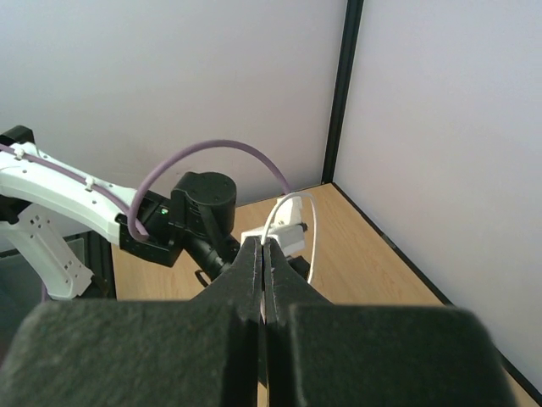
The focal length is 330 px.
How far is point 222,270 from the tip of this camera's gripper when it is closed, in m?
0.251

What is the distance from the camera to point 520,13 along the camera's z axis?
51.2 centimetres

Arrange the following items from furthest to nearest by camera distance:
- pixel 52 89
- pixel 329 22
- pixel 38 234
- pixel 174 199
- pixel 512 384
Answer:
pixel 329 22, pixel 52 89, pixel 512 384, pixel 38 234, pixel 174 199

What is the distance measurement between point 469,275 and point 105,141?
2.983 feet

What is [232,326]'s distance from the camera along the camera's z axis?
41mm

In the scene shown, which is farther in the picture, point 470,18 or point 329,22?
point 329,22

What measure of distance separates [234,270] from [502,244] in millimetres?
711

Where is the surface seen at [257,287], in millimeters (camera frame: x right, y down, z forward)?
(-4, 22, 89)

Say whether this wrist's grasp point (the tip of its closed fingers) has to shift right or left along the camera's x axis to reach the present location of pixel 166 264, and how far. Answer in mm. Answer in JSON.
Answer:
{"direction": "left", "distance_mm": 129}

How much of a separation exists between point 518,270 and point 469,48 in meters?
0.423

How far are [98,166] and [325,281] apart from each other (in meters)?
0.642

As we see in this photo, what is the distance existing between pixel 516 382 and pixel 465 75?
1.993ft

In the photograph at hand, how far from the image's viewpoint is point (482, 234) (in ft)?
2.223

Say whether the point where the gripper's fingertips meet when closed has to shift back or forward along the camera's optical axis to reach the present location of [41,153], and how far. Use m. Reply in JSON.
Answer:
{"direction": "forward", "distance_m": 0.267}

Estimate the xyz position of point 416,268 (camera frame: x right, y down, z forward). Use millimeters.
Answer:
(381, 167, 882)

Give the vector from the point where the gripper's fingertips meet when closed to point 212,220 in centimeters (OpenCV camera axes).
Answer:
(-6.1, -0.2, 21.8)

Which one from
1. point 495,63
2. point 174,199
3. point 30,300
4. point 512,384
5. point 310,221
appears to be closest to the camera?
point 174,199

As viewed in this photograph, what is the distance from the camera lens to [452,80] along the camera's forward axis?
647 millimetres

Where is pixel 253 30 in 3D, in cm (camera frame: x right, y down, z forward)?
(-4.6, -41.5, 78.6)

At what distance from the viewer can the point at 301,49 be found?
2.829ft

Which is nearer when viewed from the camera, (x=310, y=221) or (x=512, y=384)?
(x=512, y=384)

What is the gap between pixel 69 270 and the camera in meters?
0.583

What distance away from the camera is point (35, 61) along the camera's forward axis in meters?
0.657

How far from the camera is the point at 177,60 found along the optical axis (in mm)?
760

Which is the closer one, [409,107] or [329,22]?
[409,107]

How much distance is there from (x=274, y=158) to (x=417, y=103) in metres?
0.448

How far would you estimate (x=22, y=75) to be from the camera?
664mm
